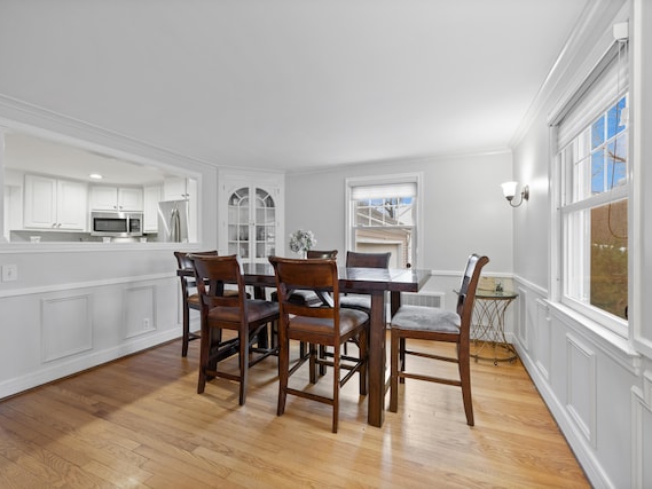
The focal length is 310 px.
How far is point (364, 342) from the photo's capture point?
7.51 feet

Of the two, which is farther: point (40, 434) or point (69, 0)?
point (40, 434)

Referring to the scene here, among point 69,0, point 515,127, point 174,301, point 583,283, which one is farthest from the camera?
point 174,301

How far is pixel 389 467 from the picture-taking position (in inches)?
63.3

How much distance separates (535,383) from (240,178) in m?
4.30

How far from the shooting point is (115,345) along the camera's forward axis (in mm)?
3227

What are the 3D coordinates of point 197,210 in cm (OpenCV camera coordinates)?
(-172, -46, 420)

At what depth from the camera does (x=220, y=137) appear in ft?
11.1

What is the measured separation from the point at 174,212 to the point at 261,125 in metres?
2.26

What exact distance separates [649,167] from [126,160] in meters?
4.06

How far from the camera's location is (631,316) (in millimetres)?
1121

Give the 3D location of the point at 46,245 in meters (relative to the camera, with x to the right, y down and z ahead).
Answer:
(-2.38, 0.01, 2.71)

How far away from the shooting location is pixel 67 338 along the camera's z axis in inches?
112

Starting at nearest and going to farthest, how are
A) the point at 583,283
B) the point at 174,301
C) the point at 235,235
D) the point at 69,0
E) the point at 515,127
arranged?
the point at 69,0 < the point at 583,283 < the point at 515,127 < the point at 174,301 < the point at 235,235

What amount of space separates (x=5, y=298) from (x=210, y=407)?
1.82 metres

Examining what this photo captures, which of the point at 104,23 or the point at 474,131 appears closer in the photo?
the point at 104,23

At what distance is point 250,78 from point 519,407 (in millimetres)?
3016

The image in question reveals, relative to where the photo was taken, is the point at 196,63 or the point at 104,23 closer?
the point at 104,23

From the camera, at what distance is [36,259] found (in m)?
2.65

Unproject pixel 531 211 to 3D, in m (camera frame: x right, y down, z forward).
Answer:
(1.87, -0.30, 2.72)

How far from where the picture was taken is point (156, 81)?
2197 millimetres

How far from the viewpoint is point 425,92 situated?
2282 millimetres

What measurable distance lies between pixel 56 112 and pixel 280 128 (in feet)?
6.15
